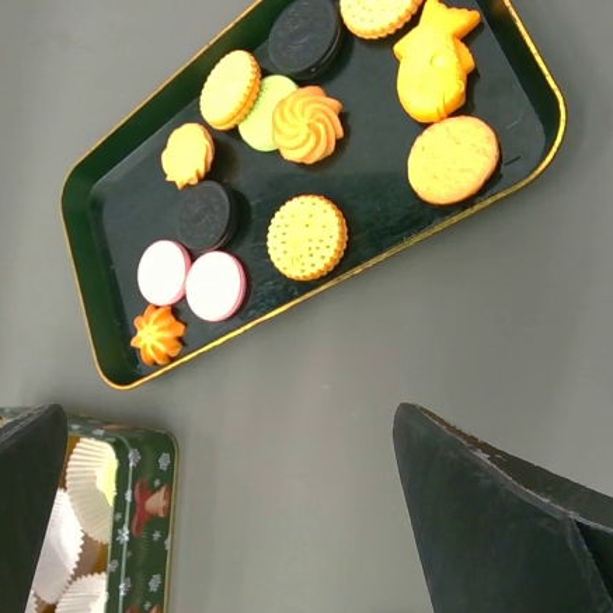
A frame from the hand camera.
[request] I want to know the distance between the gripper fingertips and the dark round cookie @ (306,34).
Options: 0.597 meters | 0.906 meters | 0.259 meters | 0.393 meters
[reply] 0.259 meters
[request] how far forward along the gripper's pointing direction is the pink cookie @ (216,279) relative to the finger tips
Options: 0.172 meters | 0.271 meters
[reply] 0.172 meters
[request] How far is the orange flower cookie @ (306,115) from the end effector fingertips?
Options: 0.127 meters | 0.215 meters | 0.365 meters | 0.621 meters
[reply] 0.215 meters
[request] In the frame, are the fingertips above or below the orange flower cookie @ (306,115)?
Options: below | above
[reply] below
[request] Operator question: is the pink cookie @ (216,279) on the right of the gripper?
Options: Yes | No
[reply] No
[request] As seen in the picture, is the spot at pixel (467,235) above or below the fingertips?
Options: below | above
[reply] above
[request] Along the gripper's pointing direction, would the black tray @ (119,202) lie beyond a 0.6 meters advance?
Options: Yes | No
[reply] No
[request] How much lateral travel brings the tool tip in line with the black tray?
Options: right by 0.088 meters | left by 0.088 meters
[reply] left by 0.088 meters
